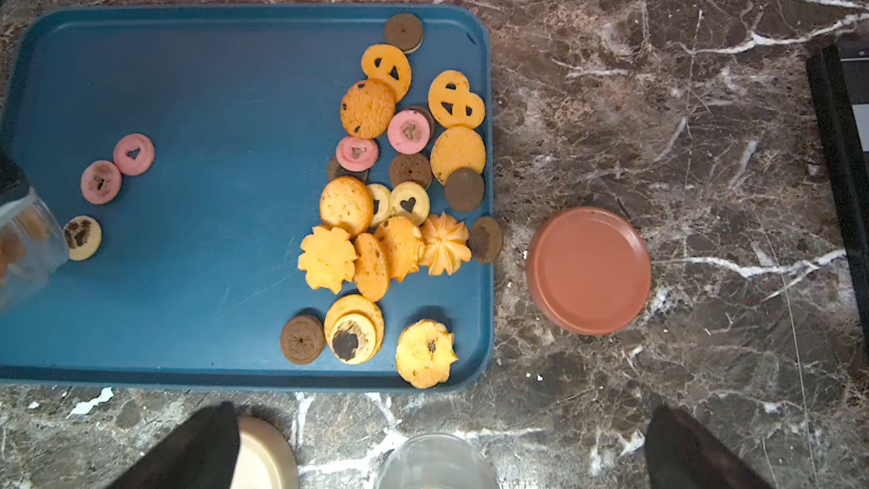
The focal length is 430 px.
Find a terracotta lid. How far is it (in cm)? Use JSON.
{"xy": [589, 270], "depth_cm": 29.4}
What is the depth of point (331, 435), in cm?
29.6
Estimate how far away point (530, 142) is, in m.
0.334
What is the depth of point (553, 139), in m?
0.334
